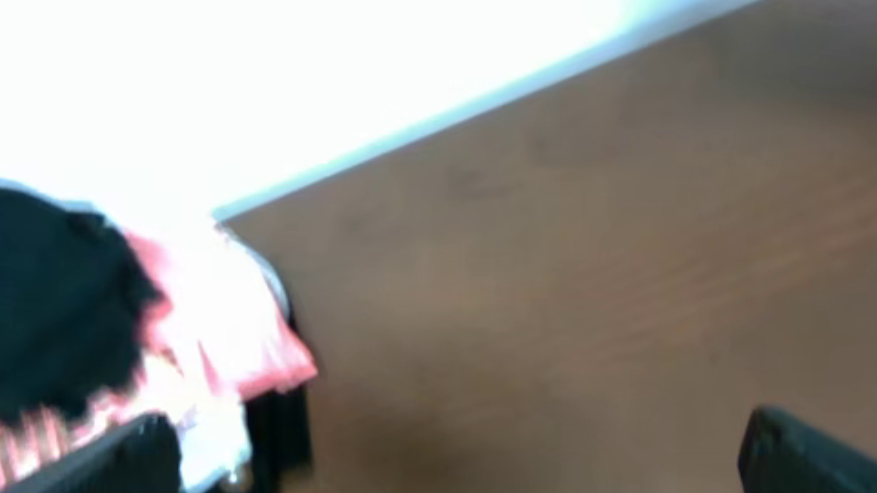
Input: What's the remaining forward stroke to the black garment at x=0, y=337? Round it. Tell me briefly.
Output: Still 7 in.
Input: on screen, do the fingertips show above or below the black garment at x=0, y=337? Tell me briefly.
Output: In the shot, the fingertips are below the black garment at x=0, y=337.
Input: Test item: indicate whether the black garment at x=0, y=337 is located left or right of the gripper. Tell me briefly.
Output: I'm going with left.
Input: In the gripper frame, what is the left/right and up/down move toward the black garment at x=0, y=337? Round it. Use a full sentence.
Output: It's 9 in left and 5 in down in the gripper's frame.
